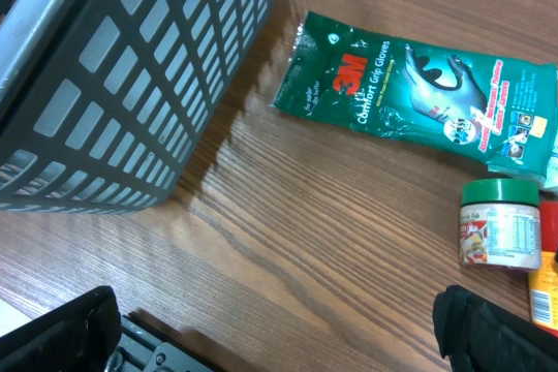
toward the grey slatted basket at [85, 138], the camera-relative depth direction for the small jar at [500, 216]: closer
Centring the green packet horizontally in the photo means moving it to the left.
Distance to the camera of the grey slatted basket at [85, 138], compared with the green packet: closer.
